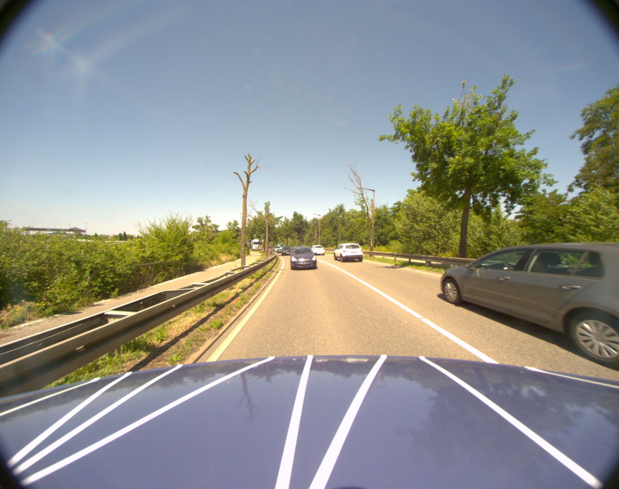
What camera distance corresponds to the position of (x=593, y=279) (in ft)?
9.23

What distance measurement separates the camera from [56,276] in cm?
469

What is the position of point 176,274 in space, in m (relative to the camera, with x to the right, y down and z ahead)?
(-5.79, 1.21, 9.37)

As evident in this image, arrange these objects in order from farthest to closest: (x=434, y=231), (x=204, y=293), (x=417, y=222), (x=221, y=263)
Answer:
1. (x=417, y=222)
2. (x=434, y=231)
3. (x=221, y=263)
4. (x=204, y=293)

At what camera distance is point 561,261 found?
3.09 m

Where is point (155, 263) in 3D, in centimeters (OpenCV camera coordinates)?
(-583, 63, 815)

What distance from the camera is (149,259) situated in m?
7.60

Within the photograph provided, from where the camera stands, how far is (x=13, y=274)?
4.08 m

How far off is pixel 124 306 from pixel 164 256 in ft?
12.5

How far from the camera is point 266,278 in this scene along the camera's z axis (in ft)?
33.9

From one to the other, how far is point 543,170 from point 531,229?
11.7 m

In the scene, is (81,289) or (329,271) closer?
(81,289)

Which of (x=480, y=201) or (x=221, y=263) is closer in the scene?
(x=480, y=201)

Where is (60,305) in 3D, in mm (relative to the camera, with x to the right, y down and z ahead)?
(-4902, 1144, 4260)

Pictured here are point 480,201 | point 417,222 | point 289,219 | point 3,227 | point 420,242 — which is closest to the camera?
point 3,227

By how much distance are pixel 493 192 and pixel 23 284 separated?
15895 millimetres

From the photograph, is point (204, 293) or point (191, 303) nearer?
point (191, 303)

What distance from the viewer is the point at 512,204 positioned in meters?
8.65

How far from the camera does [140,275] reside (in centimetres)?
855

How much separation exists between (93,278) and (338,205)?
106ft

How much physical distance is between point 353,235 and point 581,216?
1835 inches

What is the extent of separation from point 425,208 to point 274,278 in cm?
1792

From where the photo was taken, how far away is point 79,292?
14.8 feet
